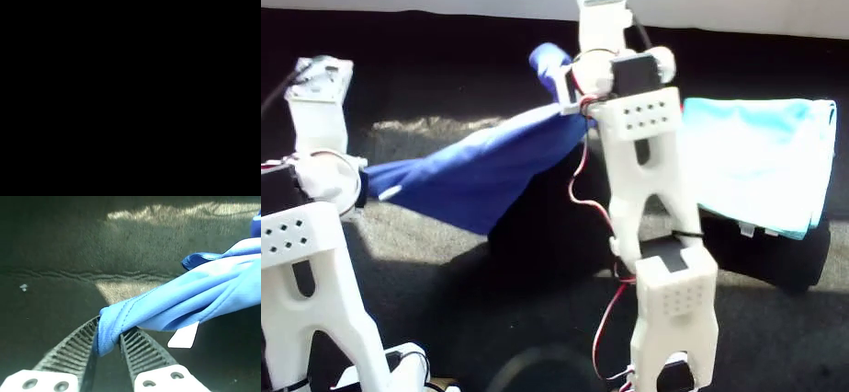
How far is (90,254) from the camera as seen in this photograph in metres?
0.288

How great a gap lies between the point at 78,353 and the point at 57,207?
0.918 ft

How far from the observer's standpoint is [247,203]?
0.845 feet

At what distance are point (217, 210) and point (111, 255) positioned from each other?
0.164 metres

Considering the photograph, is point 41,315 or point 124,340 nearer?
point 124,340

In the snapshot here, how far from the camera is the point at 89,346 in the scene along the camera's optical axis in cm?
9.8

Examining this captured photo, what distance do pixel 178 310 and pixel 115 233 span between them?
0.199 meters

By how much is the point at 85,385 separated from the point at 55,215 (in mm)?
287

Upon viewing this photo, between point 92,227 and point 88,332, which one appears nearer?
point 88,332

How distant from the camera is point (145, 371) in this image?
0.278ft

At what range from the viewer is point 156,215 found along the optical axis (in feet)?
0.902

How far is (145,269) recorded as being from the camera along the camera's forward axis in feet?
0.904

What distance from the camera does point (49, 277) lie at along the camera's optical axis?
0.971 feet

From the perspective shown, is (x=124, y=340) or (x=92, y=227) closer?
(x=124, y=340)

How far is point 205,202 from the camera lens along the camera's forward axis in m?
0.266

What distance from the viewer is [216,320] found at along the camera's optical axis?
25.3 centimetres

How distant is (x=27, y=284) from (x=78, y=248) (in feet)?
0.336

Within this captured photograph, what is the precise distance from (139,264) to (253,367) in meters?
0.207

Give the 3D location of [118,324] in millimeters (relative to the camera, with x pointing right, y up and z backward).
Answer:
(-5, -21, -115)

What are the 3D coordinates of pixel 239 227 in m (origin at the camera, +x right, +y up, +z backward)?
(0.158, 0.089, -0.258)

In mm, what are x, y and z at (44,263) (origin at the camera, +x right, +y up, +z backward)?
(-130, 45, -299)
